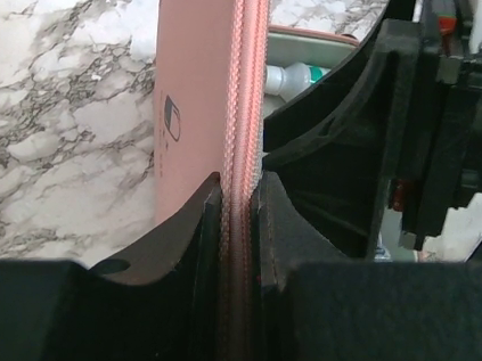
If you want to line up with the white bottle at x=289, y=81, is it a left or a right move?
right

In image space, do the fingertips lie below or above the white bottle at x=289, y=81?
below

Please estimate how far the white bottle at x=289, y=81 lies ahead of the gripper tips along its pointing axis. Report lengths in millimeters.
245 millimeters

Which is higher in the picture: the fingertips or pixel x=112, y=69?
pixel x=112, y=69

